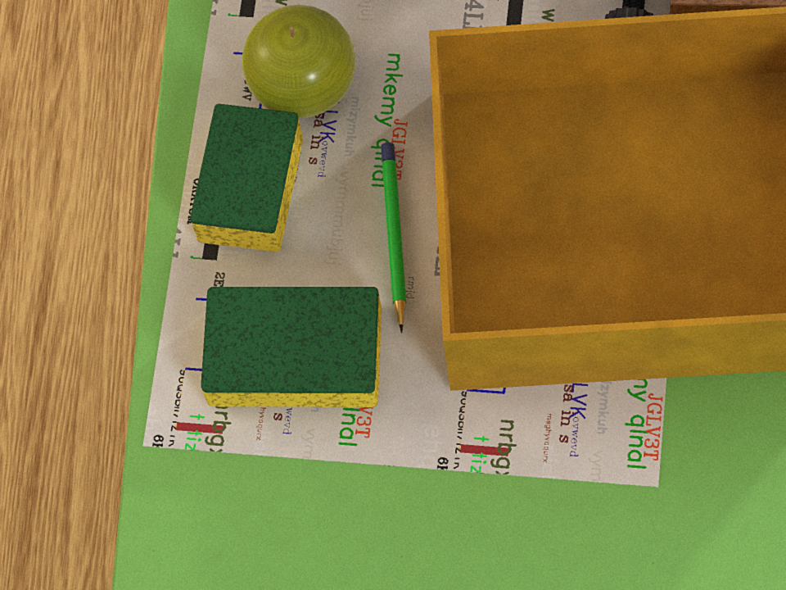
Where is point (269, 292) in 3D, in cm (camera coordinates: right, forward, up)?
(-8.2, 178.0, 0.2)

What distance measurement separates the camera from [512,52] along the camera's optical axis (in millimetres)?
1812

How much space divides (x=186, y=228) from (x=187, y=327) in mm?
74

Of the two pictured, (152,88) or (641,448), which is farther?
(152,88)

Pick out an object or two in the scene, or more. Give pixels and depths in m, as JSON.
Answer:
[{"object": "pen", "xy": [394, 230], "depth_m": 1.817}]

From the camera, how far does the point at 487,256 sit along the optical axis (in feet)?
5.940

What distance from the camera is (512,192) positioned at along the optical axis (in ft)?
6.000

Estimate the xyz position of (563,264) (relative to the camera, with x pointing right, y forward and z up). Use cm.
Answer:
(11.5, 180.4, 2.1)

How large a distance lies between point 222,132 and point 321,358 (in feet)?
0.595

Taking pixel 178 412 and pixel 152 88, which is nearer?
pixel 178 412

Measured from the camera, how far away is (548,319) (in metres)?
1.788

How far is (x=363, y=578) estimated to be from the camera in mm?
1729

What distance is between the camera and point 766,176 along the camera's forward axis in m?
1.819

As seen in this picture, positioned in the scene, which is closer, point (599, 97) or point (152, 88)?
point (599, 97)

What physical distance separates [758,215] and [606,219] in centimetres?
10.3

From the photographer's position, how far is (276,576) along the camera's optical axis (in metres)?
1.734

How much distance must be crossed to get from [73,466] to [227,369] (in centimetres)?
86.0

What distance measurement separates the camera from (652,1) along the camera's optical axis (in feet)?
6.181
